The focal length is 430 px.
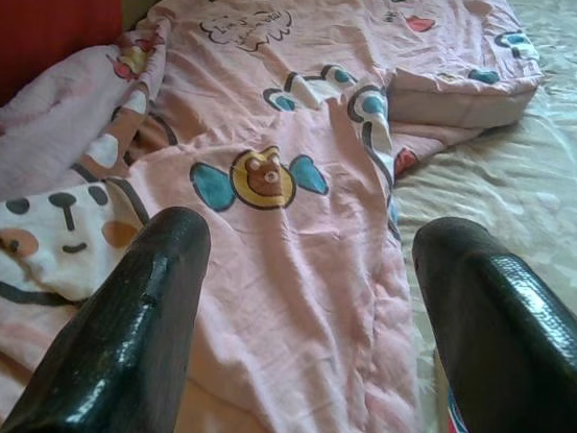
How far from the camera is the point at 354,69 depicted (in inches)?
25.88

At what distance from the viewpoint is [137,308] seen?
0.062 meters

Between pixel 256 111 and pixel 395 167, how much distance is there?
0.193 metres

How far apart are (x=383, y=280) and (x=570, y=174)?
38.3 centimetres

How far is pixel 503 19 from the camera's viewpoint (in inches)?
31.97

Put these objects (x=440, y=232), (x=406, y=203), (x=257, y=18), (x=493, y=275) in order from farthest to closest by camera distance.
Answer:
(x=257, y=18) > (x=406, y=203) > (x=440, y=232) > (x=493, y=275)

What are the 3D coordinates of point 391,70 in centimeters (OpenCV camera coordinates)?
(13.3, -19.0, 54.2)

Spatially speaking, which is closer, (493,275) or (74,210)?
(493,275)

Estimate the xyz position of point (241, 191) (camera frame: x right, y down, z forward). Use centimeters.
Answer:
(-4.6, -2.4, 40.5)

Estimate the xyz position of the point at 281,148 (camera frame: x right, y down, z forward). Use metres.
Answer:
(-0.009, -0.072, 0.446)

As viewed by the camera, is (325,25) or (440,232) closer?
(440,232)

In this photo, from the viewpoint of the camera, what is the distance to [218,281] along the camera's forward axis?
1.158 feet

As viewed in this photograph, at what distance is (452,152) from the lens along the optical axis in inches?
22.99

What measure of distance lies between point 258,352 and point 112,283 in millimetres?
281

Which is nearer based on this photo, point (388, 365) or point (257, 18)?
point (388, 365)

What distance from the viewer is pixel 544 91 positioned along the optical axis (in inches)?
29.28

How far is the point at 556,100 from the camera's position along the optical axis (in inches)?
28.62

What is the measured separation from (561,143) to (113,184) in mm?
643

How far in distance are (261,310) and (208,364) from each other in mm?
65

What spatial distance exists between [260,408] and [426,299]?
9.56 inches

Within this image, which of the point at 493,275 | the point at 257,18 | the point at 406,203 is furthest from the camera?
the point at 257,18

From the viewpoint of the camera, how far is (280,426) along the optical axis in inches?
11.95

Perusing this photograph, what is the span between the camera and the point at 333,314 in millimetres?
369
